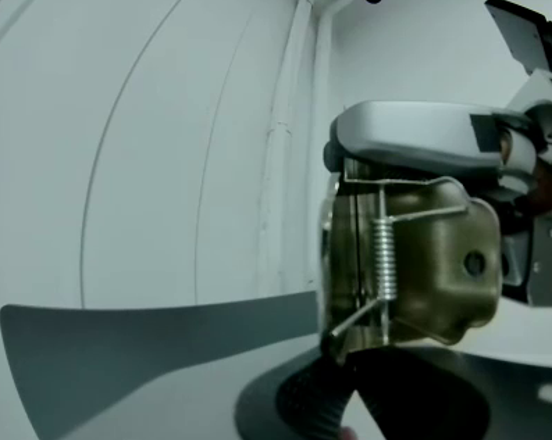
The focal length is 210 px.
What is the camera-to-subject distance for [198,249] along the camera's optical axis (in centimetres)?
58.6

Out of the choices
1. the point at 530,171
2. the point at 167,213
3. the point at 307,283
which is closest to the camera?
the point at 530,171

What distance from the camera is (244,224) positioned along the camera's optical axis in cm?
68.0

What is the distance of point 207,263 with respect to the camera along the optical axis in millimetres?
599

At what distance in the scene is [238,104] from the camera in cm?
69.0

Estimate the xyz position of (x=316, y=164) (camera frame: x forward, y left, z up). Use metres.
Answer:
(0.833, -0.156, 0.228)

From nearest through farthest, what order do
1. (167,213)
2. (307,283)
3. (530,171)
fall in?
1. (530,171)
2. (167,213)
3. (307,283)

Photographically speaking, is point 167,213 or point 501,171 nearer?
point 501,171

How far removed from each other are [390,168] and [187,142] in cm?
62.0

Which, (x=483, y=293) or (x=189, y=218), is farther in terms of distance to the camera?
(x=189, y=218)

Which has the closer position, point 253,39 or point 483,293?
point 483,293

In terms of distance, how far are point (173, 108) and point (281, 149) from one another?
355 mm

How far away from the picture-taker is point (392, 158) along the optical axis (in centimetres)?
7.1

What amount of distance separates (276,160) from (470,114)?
2.263 feet

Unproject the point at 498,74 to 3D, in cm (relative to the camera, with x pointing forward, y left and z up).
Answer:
(42.8, -82.7, 62.8)

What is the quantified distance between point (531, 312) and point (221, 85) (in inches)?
54.32

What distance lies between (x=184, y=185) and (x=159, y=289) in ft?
0.88

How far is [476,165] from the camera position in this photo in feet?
0.17

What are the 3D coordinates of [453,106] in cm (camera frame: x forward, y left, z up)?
(5.6, -6.5, 4.7)

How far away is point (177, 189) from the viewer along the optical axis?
563mm

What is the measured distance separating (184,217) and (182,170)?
4.92 inches

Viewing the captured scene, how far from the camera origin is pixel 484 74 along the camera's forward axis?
0.47 m

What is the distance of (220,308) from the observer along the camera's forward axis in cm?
37.7
